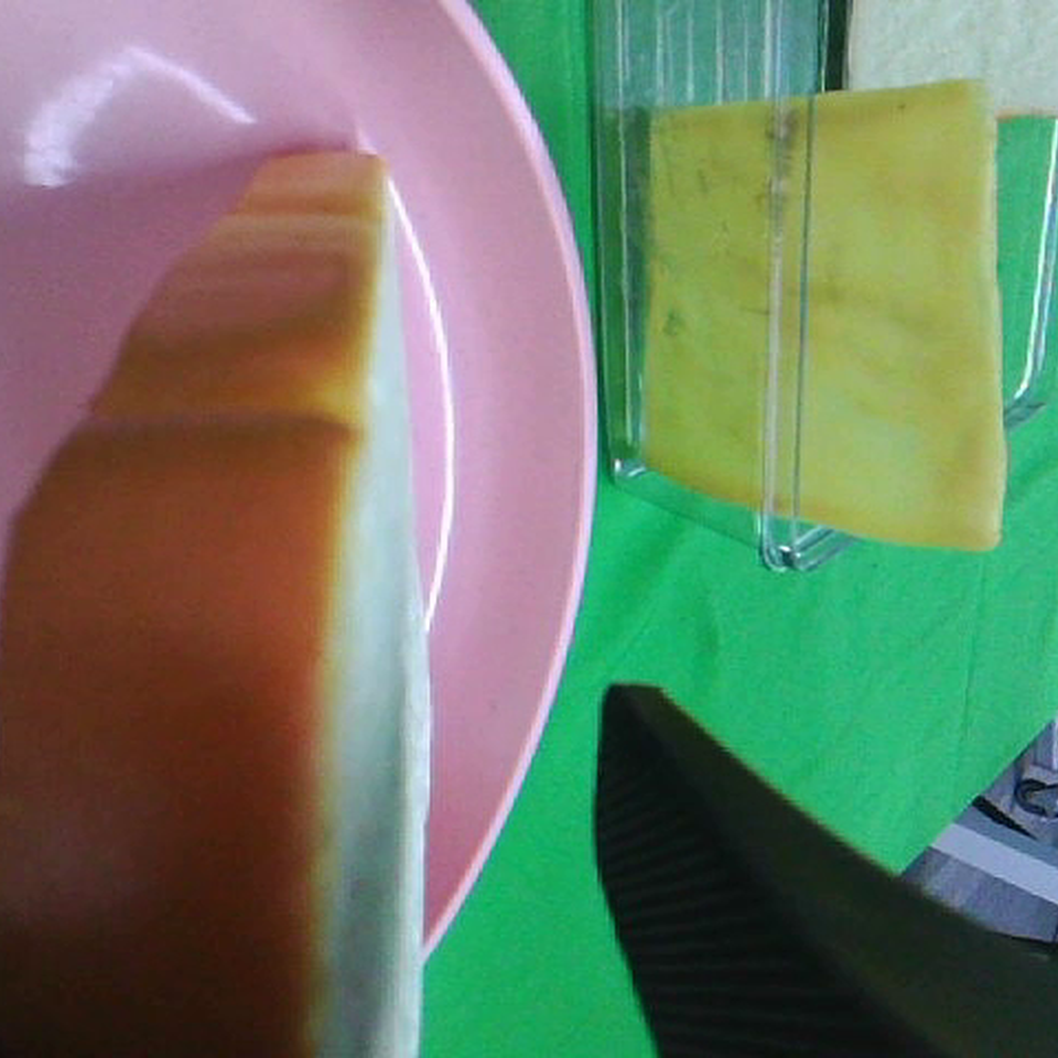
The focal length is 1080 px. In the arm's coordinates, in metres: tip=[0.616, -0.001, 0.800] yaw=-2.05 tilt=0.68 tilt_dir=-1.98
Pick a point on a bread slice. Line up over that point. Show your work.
Bread slice: at (201, 865)
Going straight down, the gripper lands at: (112, 572)
Error right in the picture ≈ -0.043 m, after correcting for the viewing angle (in raw pixels, the point is right of the landing spot)
Error up in the picture ≈ 0.029 m, after correcting for the viewing angle (in raw pixels, the point is below the landing spot)
Picture right, in the arm's axes = (cos(yaw), sin(yaw)) = (cos(-2.05), sin(-2.05)) = (-0.461, -0.887)
Picture up, in the arm's axes = (-sin(yaw), cos(yaw)) = (0.887, -0.461)
Move = error right · picture right + error up · picture up = -0.043 · (-0.461, -0.887) + 0.029 · (0.887, -0.461) = (0.046, 0.025) m
Goal = tip + move = (0.616, -0.001) + (0.046, 0.025) = (0.662, 0.024) m
Length of the move = √(0.046² + 0.025²) = 0.052 m
Lined up to begin with (within 0.02 m)? 0.052 ≥ 0.02, so no
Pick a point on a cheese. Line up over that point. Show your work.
Cheese: at (895, 435)
Going straight down, the gripper lands at: (112, 572)
Error right in the picture ≈ 0.122 m
Error up in the picture ≈ 0.016 m
Picture right, in the arm's axes = (cos(yaw), sin(yaw)) = (cos(-2.05), sin(-2.05)) = (-0.461, -0.887)
Picture up, in the arm's axes = (-sin(yaw), cos(yaw)) = (0.887, -0.461)
Move = error right · picture right + error up · picture up = 0.122 · (-0.461, -0.887) + 0.016 · (0.887, -0.461) = (-0.042, -0.116) m
Goal = tip + move = (0.616, -0.001) + (-0.042, -0.116) = (0.574, -0.117) m
Length of the move = √((-0.042)² + (-0.116)²) = 0.123 m
Lined up to begin with (within 0.02 m)? 0.123 ≥ 0.02, so no
